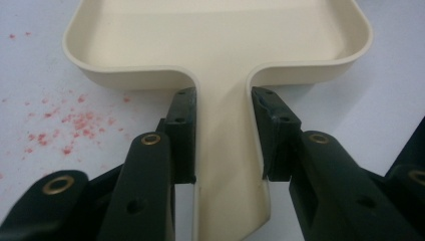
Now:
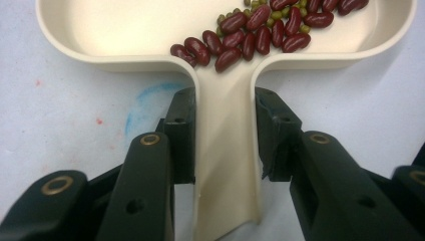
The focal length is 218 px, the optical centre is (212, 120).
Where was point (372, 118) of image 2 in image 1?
[407, 66]
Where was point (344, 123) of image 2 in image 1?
[386, 67]
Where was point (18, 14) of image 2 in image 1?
out of view
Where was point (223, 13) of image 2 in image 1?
out of view
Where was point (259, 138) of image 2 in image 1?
on the gripper
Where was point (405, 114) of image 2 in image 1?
out of view
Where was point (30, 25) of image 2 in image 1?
out of view
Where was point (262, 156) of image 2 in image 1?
on the gripper
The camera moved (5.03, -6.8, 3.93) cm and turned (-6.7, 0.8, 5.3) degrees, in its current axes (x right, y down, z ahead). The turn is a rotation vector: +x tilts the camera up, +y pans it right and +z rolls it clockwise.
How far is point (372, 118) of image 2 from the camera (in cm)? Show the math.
Match in image 1: (407, 66)
Lens distortion: small
Without the rotation = (407, 66) rotated by (6.7, -0.8, -5.3) degrees = (402, 20)
Shift in y = 20 − 118 = -98 px
Pixels from centre = 20 − 120 = -100 px
Depth = (focal length × move down − pixels from centre × move ahead) ÷ shift = (218 × (-6.8) − (-100) × 3.93) ÷ (-98) = (-1482.4 − (-393)) ÷ (-98) = -1089.4 ÷ (-98) = 11.1 cm
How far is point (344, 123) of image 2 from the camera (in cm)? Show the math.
Match in image 1: (386, 67)
Lens distortion: small
Without the rotation = (386, 67) rotated by (6.7, -0.8, -5.3) degrees = (381, 23)
Shift in y = 23 − 123 = -100 px
Pixels from centre = 23 − 120 = -97 px
Depth = (focal length × move down − pixels from centre × move ahead) ÷ shift = (218 × (-6.8) − (-97) × 3.93) ÷ (-100) = (-1482.4 − (-381.21)) ÷ (-100) = -1101.19 ÷ (-100) = 11.0 cm
